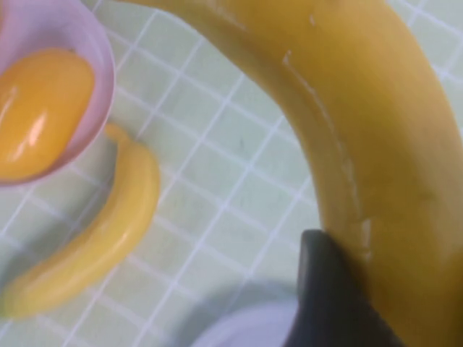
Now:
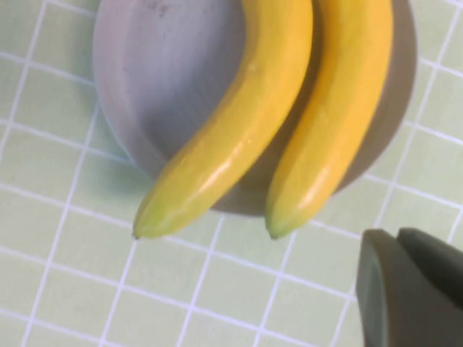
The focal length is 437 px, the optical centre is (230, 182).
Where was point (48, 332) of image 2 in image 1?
out of view
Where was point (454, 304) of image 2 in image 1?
on the gripper
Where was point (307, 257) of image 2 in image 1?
out of view
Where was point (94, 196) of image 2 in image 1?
out of view
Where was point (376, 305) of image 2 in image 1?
on the gripper
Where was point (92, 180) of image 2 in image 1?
out of view
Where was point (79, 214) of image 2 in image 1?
out of view
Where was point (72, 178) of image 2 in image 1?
out of view
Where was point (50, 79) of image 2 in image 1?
out of view
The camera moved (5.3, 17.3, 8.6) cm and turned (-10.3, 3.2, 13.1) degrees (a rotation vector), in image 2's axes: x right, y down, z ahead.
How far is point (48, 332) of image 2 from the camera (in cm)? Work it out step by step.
Same point in image 1: out of view, so can't triangulate
Depth ≈ 29.1 cm
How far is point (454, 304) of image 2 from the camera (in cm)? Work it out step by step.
Same point in image 1: it moves with the camera, so can't triangulate
Depth ≈ 8.2 cm
